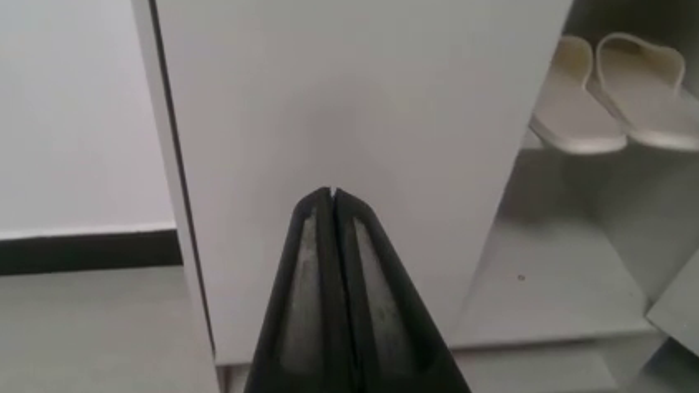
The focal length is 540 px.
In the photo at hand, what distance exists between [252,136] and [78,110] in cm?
42.1

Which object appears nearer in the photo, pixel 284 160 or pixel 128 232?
pixel 284 160

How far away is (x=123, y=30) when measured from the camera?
2.108 ft

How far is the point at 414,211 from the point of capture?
489 millimetres

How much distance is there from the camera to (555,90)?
608mm

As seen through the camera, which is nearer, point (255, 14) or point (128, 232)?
point (255, 14)

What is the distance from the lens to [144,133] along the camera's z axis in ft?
2.413

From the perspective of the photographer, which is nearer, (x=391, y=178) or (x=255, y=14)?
(x=255, y=14)

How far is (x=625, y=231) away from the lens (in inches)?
31.01

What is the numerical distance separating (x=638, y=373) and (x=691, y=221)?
30.1cm

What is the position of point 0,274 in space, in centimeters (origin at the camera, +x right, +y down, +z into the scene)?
(-58.9, 13.0, 84.1)

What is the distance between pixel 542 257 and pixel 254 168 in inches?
19.82

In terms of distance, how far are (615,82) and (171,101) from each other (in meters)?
0.479

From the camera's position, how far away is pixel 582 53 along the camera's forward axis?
62.4cm

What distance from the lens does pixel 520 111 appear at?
43.9 cm

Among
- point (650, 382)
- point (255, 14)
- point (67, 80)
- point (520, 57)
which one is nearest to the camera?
point (255, 14)

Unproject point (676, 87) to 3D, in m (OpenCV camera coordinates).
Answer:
(0.346, -0.116, 0.627)

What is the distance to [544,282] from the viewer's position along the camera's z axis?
748 millimetres

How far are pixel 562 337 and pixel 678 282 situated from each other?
141 millimetres

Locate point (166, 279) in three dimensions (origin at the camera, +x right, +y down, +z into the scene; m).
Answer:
(-0.314, 0.141, 0.886)

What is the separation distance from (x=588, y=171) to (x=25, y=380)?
2.954 feet

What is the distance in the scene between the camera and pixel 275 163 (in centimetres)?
42.6

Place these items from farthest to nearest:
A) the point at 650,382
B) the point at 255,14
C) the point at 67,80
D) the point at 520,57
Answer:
1. the point at 650,382
2. the point at 67,80
3. the point at 520,57
4. the point at 255,14
